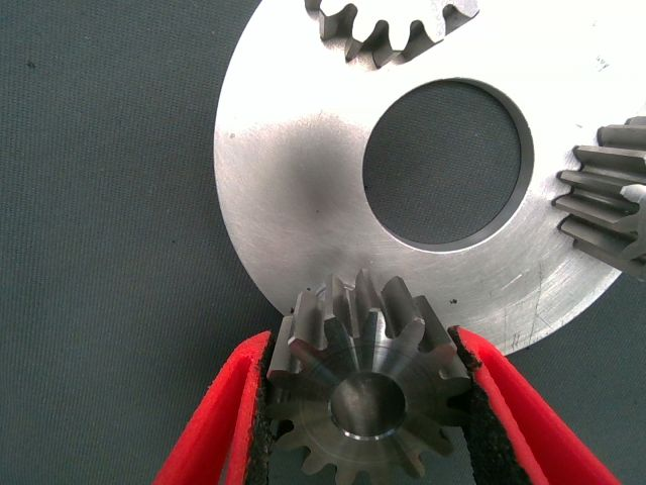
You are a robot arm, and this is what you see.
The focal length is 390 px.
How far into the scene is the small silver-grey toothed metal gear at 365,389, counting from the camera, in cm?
8.0

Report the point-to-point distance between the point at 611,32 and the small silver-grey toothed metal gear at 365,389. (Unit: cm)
10.8

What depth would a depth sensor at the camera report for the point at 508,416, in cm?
6.7

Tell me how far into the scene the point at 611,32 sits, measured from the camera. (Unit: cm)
9.8

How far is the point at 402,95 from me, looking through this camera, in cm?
10.3

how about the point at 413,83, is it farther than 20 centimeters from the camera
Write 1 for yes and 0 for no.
0

